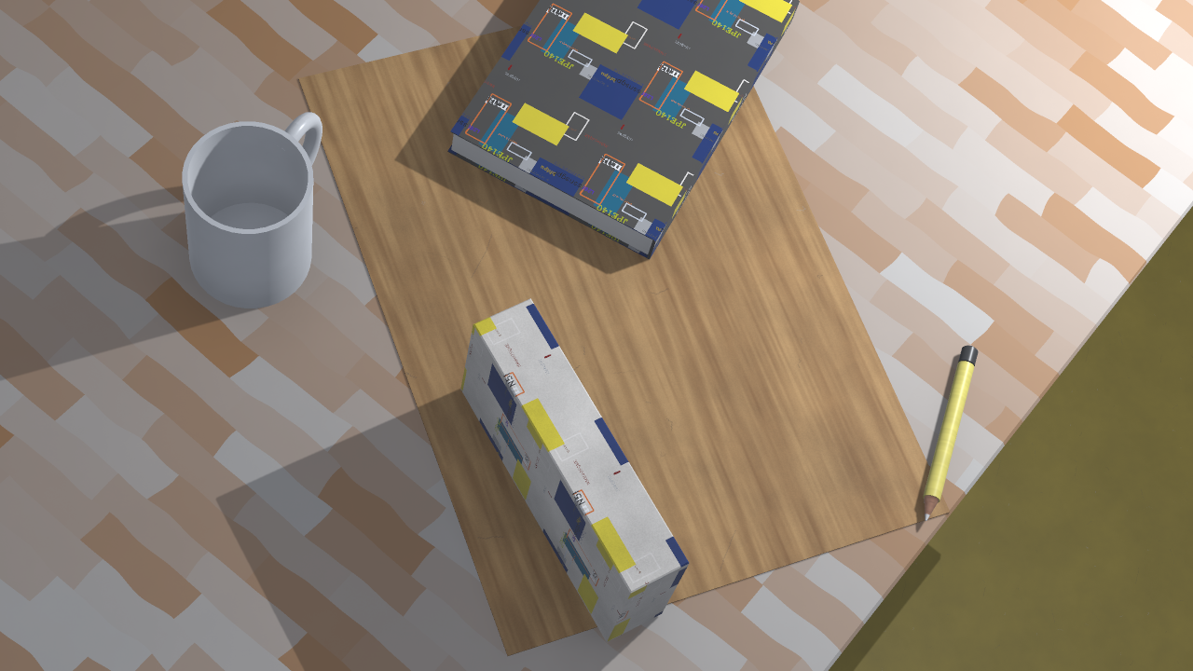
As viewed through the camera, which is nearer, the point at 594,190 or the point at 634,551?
the point at 634,551

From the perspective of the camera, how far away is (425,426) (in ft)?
3.877

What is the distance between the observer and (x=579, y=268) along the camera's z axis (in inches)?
48.86

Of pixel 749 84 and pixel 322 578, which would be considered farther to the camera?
pixel 749 84

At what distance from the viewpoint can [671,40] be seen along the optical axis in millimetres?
1293

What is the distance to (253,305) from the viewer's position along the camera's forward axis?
1.196m

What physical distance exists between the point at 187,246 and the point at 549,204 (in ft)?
0.733

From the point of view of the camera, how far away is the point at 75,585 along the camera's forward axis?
1113mm

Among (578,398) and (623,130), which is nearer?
(578,398)

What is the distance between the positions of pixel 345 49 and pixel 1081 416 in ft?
3.777

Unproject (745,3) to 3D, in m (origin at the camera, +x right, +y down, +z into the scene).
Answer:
(0.097, -0.217, 1.314)

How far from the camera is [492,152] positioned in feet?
4.066

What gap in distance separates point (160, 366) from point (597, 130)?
0.306 m

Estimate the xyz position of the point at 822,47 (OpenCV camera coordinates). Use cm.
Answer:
(15.1, -19.2, 133.9)

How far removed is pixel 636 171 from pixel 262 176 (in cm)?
22.9

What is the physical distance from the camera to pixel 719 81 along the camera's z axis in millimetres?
1285

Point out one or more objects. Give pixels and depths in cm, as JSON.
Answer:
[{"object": "box", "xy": [570, 471], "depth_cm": 108.4}, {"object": "pen", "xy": [949, 429], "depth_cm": 121.7}]

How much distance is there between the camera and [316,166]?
124.7 cm
